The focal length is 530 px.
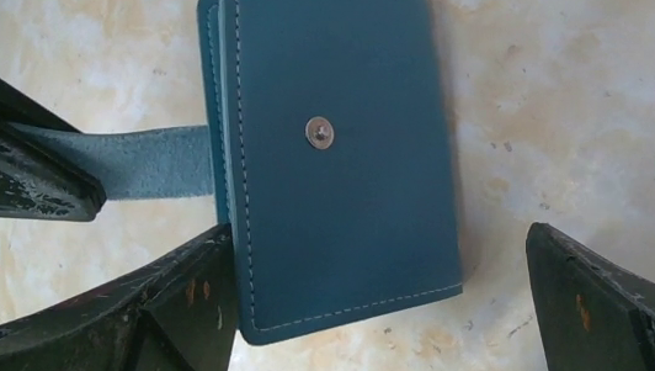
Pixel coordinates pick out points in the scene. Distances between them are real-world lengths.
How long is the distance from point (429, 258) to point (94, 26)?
0.742 ft

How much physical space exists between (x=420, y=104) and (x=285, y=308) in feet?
0.251

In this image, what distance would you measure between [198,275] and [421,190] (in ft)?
0.245

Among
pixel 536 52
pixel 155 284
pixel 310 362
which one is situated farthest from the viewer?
pixel 310 362

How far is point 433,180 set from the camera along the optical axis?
16.7cm

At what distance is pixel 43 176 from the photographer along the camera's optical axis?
0.458 feet

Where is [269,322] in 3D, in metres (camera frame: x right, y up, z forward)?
(-0.013, -0.033, 0.132)

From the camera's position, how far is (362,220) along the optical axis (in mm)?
150

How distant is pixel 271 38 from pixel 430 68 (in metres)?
0.059

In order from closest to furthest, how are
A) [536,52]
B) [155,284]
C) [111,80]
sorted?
[155,284], [536,52], [111,80]

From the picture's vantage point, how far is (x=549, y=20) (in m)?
0.160

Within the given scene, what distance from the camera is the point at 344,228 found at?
0.480 ft

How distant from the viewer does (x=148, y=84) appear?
26.7cm

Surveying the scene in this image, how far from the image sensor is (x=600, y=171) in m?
0.152

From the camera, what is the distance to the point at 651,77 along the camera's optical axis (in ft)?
0.470

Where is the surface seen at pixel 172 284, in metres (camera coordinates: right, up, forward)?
(-0.028, -0.018, 0.105)

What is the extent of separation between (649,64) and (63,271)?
0.973ft

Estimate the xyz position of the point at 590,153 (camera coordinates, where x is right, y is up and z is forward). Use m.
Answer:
(0.080, 0.010, 0.153)

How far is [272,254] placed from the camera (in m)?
0.135

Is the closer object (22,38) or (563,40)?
(563,40)

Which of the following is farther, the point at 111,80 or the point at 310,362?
the point at 111,80
